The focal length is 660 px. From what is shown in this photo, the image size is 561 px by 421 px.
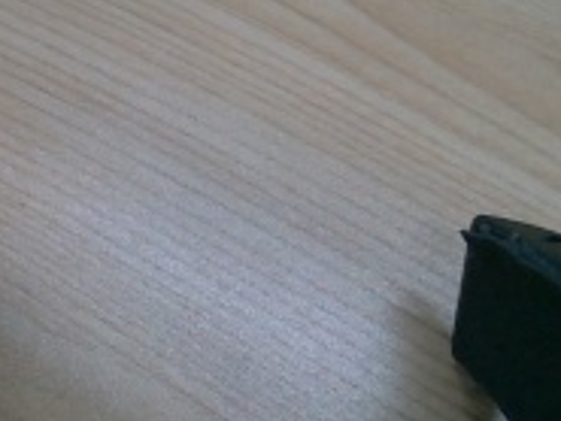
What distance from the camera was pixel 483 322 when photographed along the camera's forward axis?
0.290 feet

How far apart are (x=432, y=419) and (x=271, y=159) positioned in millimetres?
50

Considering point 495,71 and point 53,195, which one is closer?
point 53,195

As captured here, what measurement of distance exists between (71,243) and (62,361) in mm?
20

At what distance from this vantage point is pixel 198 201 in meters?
0.114

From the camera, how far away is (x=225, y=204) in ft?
0.374

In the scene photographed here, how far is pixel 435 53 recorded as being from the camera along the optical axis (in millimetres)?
139

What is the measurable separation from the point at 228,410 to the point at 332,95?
63mm

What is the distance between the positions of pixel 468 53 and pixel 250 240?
63 millimetres

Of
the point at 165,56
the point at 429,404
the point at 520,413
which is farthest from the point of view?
the point at 165,56

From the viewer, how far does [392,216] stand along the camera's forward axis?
0.390 ft

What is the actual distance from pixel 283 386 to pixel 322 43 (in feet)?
0.229

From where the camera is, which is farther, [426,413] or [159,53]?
[159,53]

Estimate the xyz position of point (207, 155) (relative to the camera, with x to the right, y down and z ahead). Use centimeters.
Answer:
(-1.3, -1.0, 11.8)

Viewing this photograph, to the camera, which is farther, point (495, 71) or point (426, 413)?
point (495, 71)

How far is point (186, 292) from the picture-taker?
105mm

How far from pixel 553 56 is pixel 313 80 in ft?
0.161

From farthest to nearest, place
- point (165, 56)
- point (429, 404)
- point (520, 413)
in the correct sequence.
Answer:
point (165, 56) → point (429, 404) → point (520, 413)

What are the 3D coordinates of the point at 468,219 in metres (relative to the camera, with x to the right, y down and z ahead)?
(0.031, 0.002, 0.121)

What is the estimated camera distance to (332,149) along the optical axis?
4.86 inches

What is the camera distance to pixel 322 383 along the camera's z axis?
10.2 cm

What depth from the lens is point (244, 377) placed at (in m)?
0.100

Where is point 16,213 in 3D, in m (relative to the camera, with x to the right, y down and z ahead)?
(-0.045, 0.001, 0.106)
